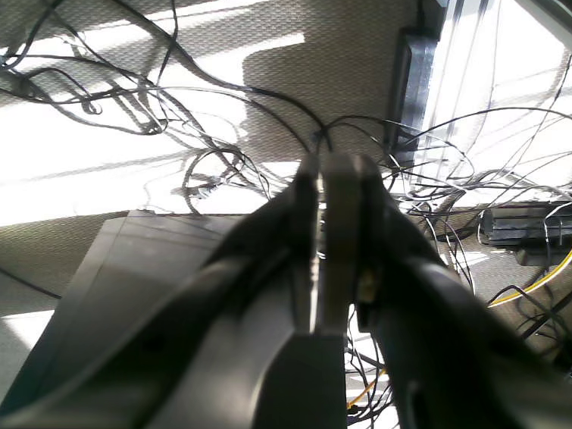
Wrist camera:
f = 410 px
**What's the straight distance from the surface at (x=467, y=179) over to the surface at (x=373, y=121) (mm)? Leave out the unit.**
223

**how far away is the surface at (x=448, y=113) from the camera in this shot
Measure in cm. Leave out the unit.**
64.4

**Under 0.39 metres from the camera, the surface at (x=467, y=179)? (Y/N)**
N

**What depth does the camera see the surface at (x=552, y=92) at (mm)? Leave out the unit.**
605

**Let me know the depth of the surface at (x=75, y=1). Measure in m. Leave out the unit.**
0.614

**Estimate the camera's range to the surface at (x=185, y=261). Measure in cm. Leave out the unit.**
77.3

